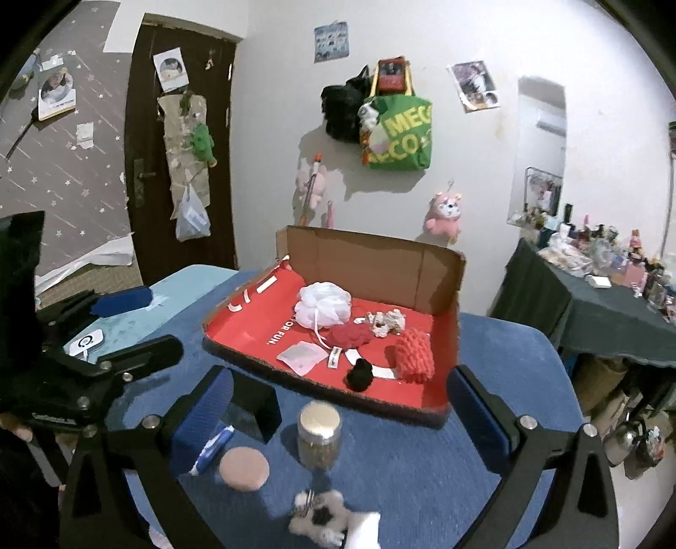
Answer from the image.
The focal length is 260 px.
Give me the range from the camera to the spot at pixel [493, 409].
Close to 71 mm.
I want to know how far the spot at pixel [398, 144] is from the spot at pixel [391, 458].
Straight line: 1166 mm.
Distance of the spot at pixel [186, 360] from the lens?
Roughly 353 mm.
